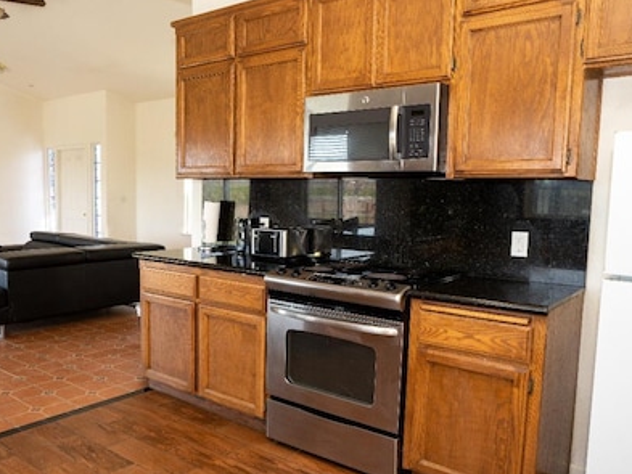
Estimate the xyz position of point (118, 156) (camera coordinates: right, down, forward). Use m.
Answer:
(-3.38, -1.38, 9.28)

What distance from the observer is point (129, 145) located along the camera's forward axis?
9.49 m

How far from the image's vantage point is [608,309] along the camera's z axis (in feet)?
6.67

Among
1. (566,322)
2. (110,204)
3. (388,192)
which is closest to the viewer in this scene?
(566,322)

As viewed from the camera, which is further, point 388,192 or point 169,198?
point 169,198

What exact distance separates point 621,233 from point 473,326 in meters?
0.66

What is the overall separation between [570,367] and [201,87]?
8.58ft

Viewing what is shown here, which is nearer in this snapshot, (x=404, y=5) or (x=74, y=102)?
(x=404, y=5)

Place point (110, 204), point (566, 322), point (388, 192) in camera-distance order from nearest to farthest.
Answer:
1. point (566, 322)
2. point (388, 192)
3. point (110, 204)

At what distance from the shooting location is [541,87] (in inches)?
98.0

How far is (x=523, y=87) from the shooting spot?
253 centimetres

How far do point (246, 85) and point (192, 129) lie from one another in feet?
1.78

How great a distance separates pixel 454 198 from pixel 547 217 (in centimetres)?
45

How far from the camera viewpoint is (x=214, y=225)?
153 inches

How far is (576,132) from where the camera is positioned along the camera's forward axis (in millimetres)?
2431

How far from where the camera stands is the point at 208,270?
3.23 metres

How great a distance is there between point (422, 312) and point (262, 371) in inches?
38.7

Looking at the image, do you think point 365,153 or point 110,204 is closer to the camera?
point 365,153

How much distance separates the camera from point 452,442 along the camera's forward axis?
2.49 metres

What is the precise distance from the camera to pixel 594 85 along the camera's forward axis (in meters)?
2.59

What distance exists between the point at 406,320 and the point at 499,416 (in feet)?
1.73

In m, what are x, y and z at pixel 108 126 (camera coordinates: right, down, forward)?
(-3.47, -1.86, 9.08)

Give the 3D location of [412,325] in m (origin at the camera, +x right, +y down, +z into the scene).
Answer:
(0.42, 0.39, 2.56)
